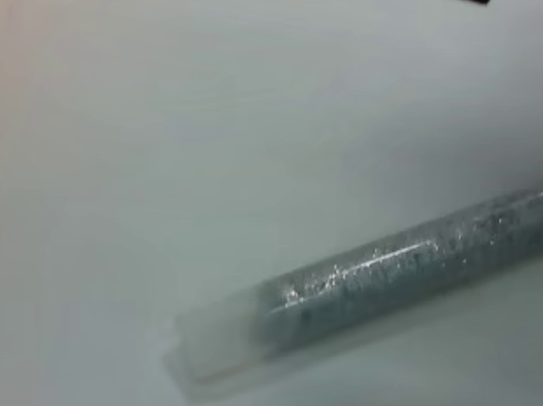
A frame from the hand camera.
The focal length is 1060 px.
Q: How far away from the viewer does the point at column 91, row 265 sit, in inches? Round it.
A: ~9 inches
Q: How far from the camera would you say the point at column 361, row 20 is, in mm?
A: ~276 millimetres
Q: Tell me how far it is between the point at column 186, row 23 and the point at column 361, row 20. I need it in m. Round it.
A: ~0.04 metres
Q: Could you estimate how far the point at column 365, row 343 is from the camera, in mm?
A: ~232 millimetres
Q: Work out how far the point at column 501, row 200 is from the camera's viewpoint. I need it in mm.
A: ~248 millimetres
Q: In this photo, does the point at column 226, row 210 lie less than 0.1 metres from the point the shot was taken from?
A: no
